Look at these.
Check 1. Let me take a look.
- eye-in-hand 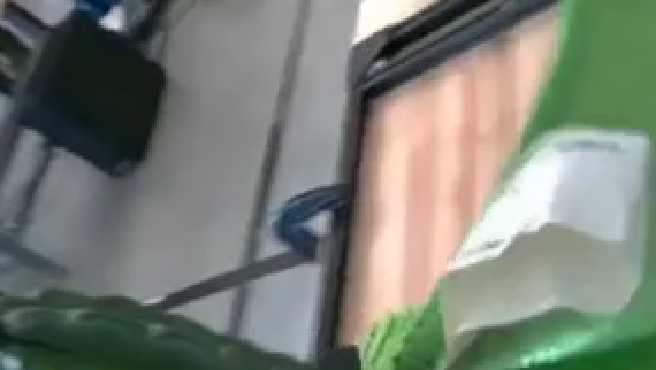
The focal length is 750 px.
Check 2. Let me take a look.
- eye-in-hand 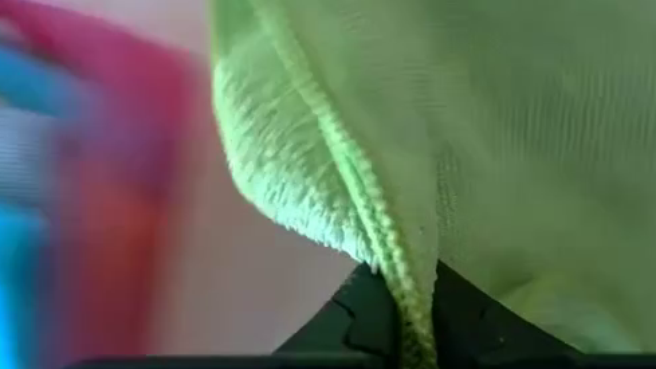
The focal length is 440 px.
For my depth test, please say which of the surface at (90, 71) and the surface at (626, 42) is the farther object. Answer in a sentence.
I think the surface at (90, 71).

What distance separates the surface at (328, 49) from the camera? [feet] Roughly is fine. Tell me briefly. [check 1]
Roughly 10 ft from the viewpoint.

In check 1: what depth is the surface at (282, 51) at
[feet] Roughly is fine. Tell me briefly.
About 10 ft from the camera.

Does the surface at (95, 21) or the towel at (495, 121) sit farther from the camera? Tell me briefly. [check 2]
Farther: the surface at (95, 21)

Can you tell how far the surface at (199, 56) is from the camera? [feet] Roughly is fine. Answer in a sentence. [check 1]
It's roughly 13 ft from the lens.

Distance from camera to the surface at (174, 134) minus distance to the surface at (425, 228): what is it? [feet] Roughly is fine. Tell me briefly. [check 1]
Roughly 9 ft farther from the camera.

